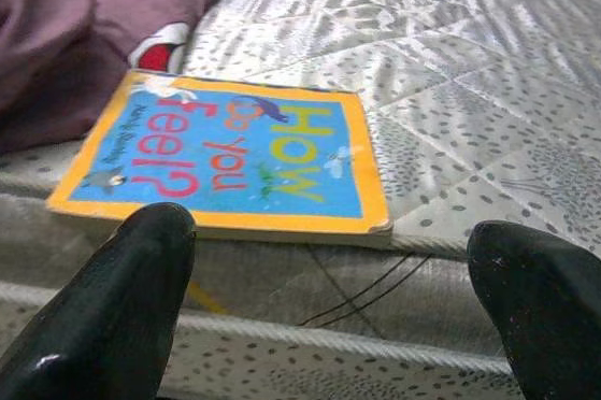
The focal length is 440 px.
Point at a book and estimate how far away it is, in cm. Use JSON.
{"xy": [228, 154], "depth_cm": 28.8}
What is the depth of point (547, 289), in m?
0.07
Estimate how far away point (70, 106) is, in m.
0.30
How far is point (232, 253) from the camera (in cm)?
25.4
